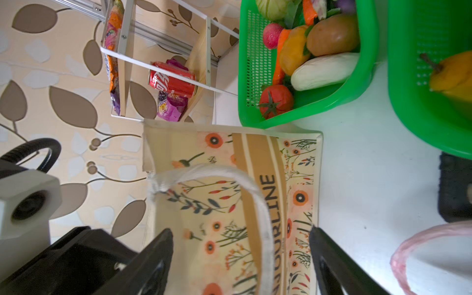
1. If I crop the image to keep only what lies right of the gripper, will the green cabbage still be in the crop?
Yes
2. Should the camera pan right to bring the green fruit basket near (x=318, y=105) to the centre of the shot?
Yes
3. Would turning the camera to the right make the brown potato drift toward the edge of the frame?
No
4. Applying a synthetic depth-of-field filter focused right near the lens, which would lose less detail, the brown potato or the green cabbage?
The brown potato
